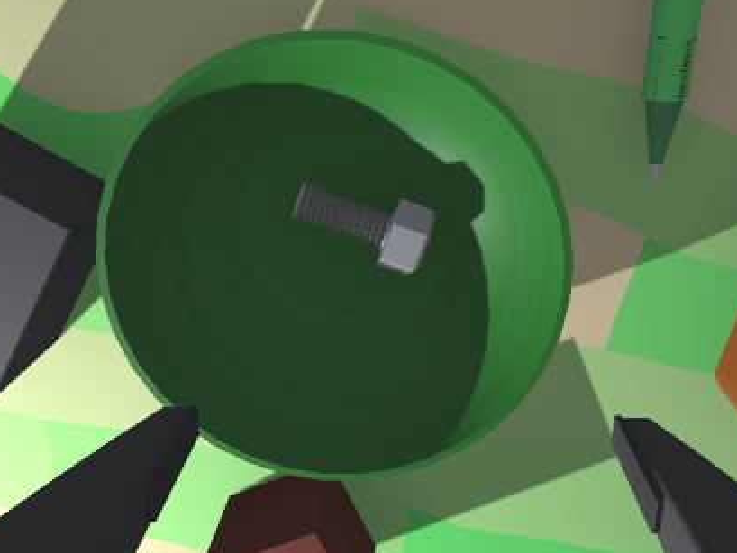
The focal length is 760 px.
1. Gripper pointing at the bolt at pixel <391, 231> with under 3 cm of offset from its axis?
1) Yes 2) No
1)
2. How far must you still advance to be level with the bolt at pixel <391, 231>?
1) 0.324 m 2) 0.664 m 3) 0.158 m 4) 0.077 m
3)
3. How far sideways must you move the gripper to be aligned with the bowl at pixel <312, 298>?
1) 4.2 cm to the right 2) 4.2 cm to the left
2)
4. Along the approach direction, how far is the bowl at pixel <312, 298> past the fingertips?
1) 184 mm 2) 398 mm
1)
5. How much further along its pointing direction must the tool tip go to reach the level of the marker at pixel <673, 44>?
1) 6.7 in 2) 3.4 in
1)
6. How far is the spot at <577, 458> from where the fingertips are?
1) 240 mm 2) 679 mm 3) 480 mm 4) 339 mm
1)
